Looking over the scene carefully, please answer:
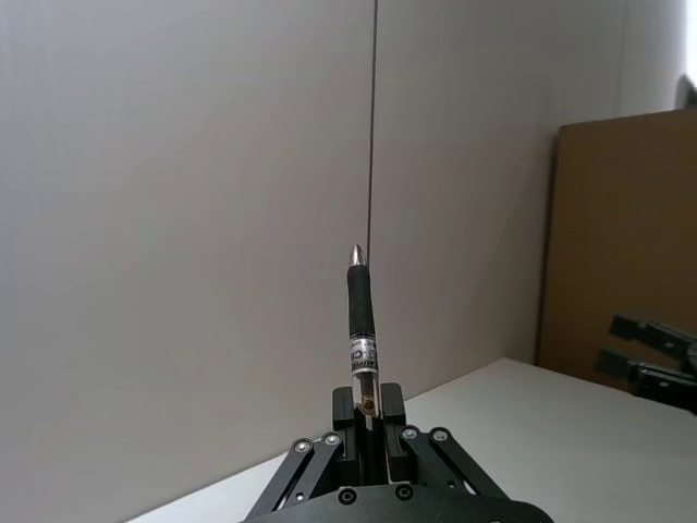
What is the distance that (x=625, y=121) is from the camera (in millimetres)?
821

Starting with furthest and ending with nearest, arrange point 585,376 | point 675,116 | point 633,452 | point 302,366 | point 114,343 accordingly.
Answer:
point 585,376, point 675,116, point 633,452, point 302,366, point 114,343

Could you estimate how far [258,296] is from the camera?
1.580 ft

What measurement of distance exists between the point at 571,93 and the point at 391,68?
599 mm

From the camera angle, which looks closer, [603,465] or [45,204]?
[45,204]

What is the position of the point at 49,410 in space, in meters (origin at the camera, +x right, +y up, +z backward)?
(-0.250, -0.129, -0.353)

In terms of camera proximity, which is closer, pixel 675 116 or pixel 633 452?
pixel 633 452

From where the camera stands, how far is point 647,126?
0.795m

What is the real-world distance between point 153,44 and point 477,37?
524mm

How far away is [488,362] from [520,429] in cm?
24.8

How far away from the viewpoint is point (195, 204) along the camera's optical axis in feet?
1.375

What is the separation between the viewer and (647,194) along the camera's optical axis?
31.38 inches

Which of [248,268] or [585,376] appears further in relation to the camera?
[585,376]

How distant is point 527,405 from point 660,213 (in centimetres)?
43.7

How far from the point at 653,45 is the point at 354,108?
1295 mm

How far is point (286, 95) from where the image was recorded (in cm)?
47.1

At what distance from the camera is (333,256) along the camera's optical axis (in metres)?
0.552

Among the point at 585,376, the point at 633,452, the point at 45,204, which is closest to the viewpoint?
the point at 45,204

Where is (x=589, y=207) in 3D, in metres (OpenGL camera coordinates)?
(0.490, 0.097, -0.873)

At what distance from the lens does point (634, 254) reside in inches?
32.08

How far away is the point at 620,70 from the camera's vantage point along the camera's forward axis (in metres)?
1.145

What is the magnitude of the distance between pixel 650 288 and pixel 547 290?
0.206 meters

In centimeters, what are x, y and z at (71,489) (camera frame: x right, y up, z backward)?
(-24.3, -20.5, -37.1)
